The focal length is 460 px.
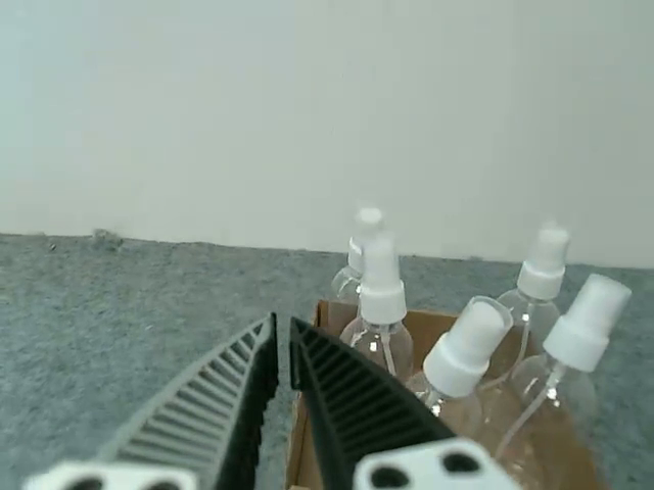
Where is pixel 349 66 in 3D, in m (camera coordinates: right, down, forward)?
(0.023, -0.166, 0.425)

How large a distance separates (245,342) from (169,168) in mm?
413

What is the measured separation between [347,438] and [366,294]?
17.3 centimetres

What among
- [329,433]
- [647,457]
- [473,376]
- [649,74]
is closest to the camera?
[329,433]

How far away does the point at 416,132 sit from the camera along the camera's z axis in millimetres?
457

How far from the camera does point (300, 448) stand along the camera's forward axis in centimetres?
26.8

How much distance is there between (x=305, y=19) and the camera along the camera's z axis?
0.405 metres

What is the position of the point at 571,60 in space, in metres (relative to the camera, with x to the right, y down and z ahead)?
(0.220, -0.167, 0.412)

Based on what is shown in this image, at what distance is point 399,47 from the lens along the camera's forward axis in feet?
1.361

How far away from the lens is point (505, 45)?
40.9 centimetres

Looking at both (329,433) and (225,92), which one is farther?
(225,92)

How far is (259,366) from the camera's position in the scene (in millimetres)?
106

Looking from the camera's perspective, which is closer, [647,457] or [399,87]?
[647,457]

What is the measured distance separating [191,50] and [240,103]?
62mm

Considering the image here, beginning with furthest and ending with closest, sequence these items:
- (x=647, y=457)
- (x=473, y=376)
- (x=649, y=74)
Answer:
1. (x=649, y=74)
2. (x=647, y=457)
3. (x=473, y=376)

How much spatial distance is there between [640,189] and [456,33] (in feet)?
0.830

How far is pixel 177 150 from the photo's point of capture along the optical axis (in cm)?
47.6

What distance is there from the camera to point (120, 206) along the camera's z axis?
20.11 inches

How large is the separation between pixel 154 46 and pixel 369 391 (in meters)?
0.422

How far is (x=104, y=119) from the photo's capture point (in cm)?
46.0

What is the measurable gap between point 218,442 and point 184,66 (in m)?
0.419

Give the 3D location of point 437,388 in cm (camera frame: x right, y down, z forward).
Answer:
(5.2, 6.5, 21.1)

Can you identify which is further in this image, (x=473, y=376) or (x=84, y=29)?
(x=84, y=29)
